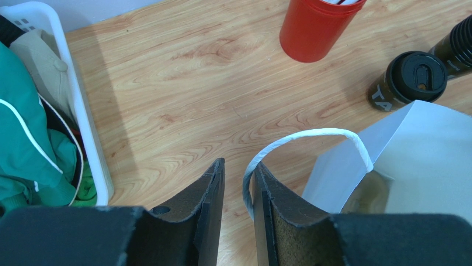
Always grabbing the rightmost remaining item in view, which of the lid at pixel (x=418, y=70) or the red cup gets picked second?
The red cup.
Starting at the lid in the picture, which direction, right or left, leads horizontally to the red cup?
Left.
